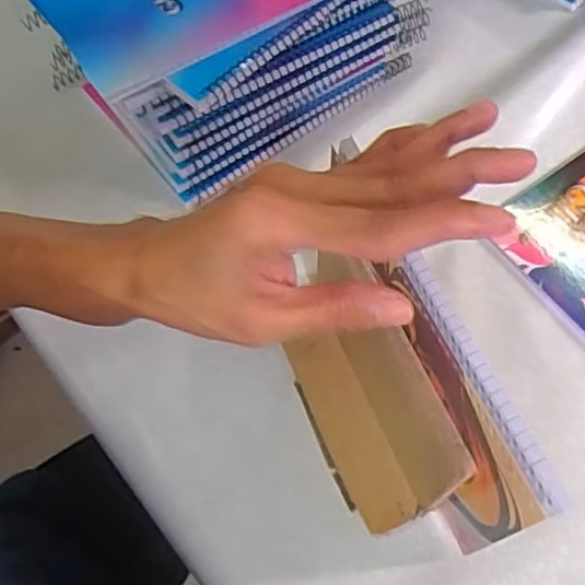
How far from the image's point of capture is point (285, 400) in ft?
1.437

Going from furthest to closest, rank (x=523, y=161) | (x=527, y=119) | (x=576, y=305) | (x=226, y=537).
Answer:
1. (x=527, y=119)
2. (x=576, y=305)
3. (x=226, y=537)
4. (x=523, y=161)

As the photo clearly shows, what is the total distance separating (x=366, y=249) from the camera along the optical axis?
22.4 cm

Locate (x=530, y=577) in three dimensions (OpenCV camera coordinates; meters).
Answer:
(0.139, 0.166, 0.387)

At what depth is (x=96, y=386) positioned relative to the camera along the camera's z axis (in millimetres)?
448

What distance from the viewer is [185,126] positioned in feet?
1.531

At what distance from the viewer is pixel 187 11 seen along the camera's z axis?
0.451 metres

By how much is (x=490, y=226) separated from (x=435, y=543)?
0.253 meters

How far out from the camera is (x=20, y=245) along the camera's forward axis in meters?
0.320

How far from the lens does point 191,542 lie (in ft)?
1.348

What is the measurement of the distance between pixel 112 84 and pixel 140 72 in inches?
0.75

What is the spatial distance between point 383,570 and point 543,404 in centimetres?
14.6

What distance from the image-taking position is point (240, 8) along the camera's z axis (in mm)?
452

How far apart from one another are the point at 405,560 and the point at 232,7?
370 mm

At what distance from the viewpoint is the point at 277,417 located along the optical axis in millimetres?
435

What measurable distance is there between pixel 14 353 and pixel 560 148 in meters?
1.192

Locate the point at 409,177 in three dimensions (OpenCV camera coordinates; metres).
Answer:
(0.043, -0.042, 0.240)

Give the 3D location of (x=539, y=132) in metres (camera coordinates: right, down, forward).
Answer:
(0.197, -0.127, 0.519)

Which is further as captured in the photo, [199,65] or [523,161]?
[199,65]

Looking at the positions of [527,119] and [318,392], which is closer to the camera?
[318,392]

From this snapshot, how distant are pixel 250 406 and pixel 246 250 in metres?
0.219

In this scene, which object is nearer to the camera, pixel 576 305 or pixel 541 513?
pixel 541 513

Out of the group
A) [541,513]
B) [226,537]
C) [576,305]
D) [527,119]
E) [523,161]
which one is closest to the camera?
[523,161]
